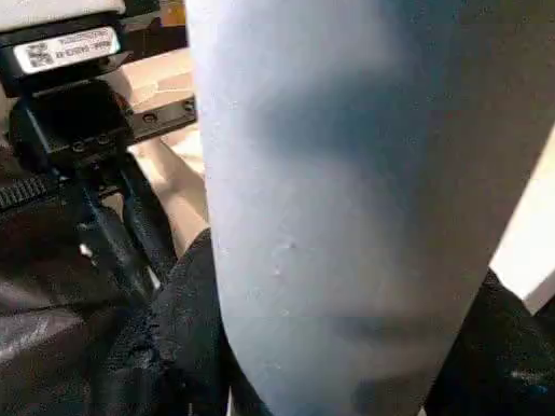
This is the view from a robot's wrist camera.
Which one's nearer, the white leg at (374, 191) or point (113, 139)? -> The white leg at (374, 191).
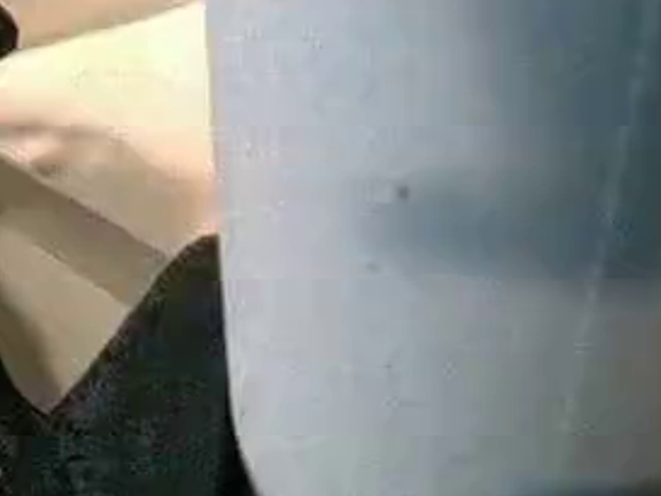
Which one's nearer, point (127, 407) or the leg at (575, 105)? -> The leg at (575, 105).
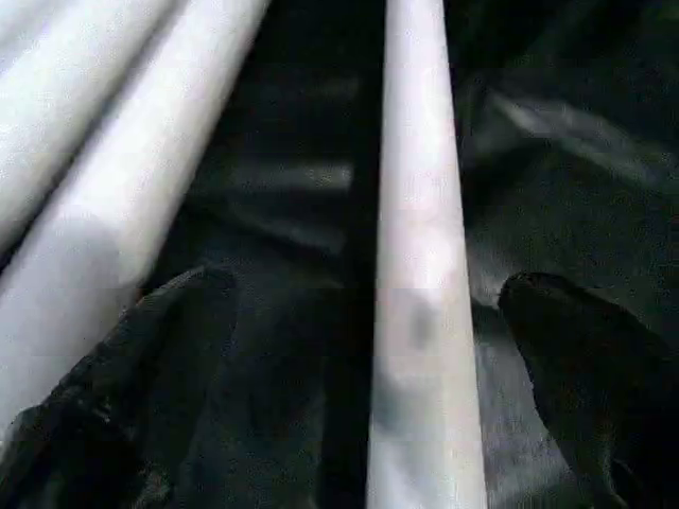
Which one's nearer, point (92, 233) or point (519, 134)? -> Point (92, 233).
